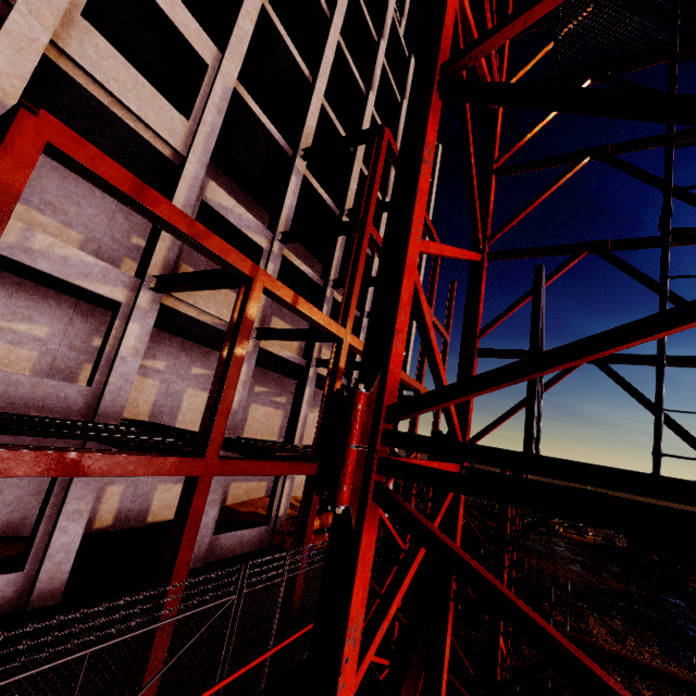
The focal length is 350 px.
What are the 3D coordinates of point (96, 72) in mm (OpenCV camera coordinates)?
(-5940, -6505, 8211)

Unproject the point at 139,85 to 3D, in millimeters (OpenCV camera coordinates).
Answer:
(-5428, -6845, 9070)

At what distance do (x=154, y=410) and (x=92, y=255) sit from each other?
6.09m

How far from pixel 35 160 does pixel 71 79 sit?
6071mm

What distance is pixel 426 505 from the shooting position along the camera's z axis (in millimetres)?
19484

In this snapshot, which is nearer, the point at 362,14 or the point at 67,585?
the point at 67,585

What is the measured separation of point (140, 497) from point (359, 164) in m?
18.8

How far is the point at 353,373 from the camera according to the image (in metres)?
19.3

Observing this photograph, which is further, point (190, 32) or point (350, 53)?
point (350, 53)

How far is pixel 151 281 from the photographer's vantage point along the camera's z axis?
939cm

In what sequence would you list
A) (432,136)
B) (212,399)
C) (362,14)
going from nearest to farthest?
(432,136) < (212,399) < (362,14)

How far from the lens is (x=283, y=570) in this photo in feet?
19.5

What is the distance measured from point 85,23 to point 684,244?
12.2 m

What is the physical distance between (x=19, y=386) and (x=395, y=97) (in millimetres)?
26450

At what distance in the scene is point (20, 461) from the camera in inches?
165

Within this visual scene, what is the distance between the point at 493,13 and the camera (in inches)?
174

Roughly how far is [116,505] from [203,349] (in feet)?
22.0

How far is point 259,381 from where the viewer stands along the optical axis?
18828mm

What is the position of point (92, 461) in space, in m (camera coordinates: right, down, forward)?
(-3.57, 1.59, 4.88)

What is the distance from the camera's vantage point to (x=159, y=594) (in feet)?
20.3

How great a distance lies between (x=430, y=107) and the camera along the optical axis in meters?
2.26

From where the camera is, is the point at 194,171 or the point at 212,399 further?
the point at 194,171

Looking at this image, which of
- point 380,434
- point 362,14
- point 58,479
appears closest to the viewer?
point 380,434
